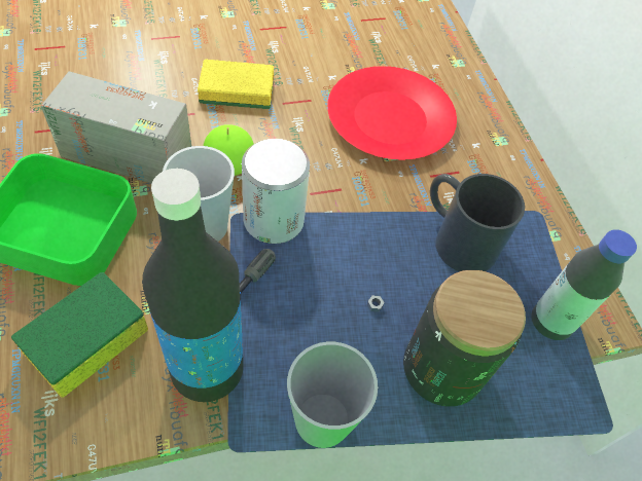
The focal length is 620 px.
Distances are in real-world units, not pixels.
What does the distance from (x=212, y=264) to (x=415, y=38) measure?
2.174ft

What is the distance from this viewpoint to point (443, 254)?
740 mm

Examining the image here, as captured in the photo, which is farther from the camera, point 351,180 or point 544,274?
point 351,180

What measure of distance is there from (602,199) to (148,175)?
79.7cm

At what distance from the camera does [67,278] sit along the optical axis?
2.228 feet

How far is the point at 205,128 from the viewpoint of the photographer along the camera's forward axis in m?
0.836

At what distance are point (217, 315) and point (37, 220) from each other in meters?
0.360

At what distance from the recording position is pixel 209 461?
1.214m

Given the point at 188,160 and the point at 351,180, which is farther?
the point at 351,180

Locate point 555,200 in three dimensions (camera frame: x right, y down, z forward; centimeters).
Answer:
(31.0, -5.2, 81.7)

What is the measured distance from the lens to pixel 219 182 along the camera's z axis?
714 millimetres

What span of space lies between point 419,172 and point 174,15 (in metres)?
0.463

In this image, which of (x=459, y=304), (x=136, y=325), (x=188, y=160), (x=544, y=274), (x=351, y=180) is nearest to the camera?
(x=459, y=304)

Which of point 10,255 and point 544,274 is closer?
point 10,255

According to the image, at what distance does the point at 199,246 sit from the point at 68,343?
0.253 m

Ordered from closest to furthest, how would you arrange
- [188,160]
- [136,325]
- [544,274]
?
[136,325] < [188,160] < [544,274]

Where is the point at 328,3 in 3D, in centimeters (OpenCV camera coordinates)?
(1.3, -38.8, 101.3)

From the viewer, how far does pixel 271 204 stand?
67.1cm

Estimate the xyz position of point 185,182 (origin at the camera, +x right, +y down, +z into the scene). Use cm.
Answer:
(-8.8, -3.8, 40.2)

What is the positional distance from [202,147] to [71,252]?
0.639 ft

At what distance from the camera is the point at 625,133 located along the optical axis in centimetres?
102.8

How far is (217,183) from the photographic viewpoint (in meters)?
0.718

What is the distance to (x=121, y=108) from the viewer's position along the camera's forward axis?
0.722m
